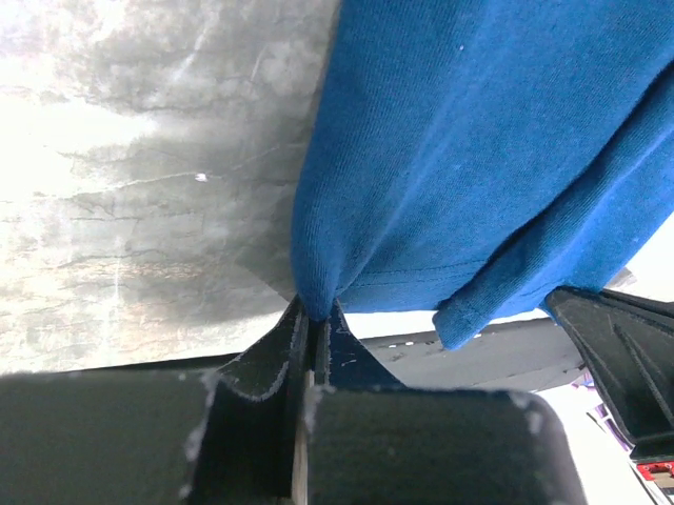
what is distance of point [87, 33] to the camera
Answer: It's 69 millimeters away.
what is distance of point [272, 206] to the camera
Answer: It's 113 millimeters away.
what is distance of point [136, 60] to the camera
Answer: It's 75 millimeters away.
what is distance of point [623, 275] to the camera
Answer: It's 260 millimeters away.
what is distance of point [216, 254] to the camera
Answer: It's 119 millimeters away.
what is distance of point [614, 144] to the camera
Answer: It's 135 millimeters away.
